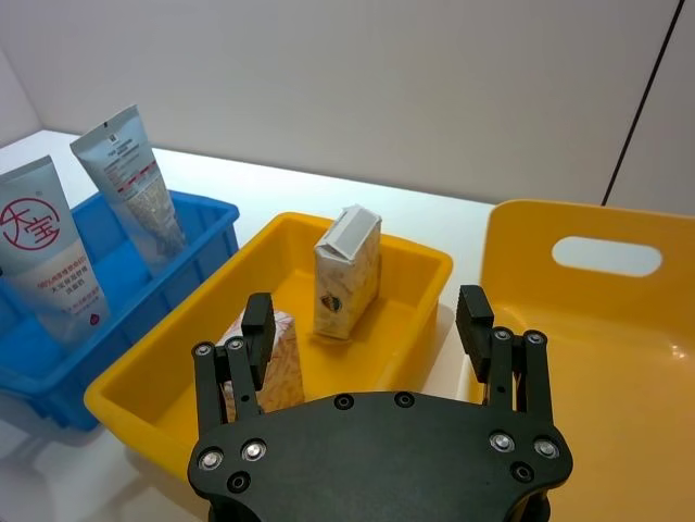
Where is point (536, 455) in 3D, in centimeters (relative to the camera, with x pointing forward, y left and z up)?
(10.4, -4.6, -4.8)

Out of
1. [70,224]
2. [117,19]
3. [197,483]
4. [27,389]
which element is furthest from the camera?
[117,19]

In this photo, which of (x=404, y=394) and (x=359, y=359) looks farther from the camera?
(x=359, y=359)

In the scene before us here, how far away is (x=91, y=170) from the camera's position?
0.328 metres

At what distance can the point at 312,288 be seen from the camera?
44.5cm

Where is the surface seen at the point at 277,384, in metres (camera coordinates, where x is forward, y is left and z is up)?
(0.280, 0.047, -0.082)

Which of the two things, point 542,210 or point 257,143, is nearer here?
point 542,210

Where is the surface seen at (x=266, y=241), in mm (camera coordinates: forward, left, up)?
(412, 79, 17)

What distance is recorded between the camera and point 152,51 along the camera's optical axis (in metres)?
0.606

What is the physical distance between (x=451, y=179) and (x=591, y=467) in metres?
0.358

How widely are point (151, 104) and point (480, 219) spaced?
1.751 ft

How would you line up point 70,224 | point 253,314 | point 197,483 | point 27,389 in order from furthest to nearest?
1. point 70,224
2. point 27,389
3. point 253,314
4. point 197,483

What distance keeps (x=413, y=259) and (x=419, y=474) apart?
11.09 inches

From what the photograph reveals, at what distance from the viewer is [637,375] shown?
1.154ft

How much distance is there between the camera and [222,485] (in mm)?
102

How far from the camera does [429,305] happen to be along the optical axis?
1.069ft

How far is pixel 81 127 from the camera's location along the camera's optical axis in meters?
0.774

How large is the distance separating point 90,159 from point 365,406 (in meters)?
0.303

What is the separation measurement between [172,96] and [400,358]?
1.845 ft

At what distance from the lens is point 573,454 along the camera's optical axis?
0.306 metres

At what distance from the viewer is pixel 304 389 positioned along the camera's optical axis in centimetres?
34.9

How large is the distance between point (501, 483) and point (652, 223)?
11.98 inches

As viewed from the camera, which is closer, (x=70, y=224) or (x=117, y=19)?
(x=70, y=224)
